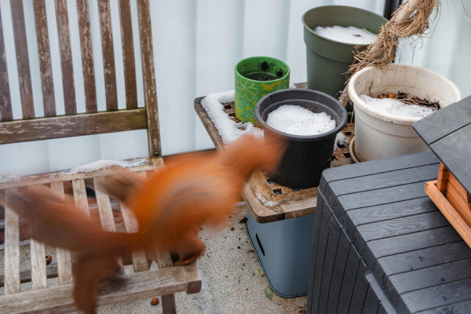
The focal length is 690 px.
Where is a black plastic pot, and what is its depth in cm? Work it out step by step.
Pixel: (302, 147)
Edges: (301, 89), (304, 188)
Size in the image = sqrt((304 - 301)**2 + (188 - 89)**2) = 99 px
Actual size ~ 20.2 cm
Distance from the camera = focal length * actual size / size in the image = 690 * 20.2 / 99 = 140.8 cm
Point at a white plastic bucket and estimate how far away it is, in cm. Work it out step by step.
Pixel: (386, 125)
Edges: (354, 152), (430, 70)
Size in the image = sqrt((430 - 354)**2 + (152 - 70)**2) = 112 px
Actual size ~ 23.6 cm
Distance from the camera = focal length * actual size / size in the image = 690 * 23.6 / 112 = 145.4 cm
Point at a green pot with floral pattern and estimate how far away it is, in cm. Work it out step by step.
Pixel: (257, 83)
Edges: (235, 115), (275, 59)
Size in the image = sqrt((275 - 235)**2 + (115 - 59)**2) = 69 px
Actual size ~ 16.0 cm
Distance from the camera = focal length * actual size / size in the image = 690 * 16.0 / 69 = 160.0 cm
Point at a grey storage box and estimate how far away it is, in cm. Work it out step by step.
Pixel: (284, 252)
Edges: (276, 221), (295, 296)
Size in the image = sqrt((295 - 276)**2 + (296 - 221)**2) = 77 px
Actual size ~ 19.3 cm
Distance from the camera = focal length * actual size / size in the image = 690 * 19.3 / 77 = 172.9 cm
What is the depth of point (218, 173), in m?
1.36
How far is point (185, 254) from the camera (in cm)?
136.6
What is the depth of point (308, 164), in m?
1.38
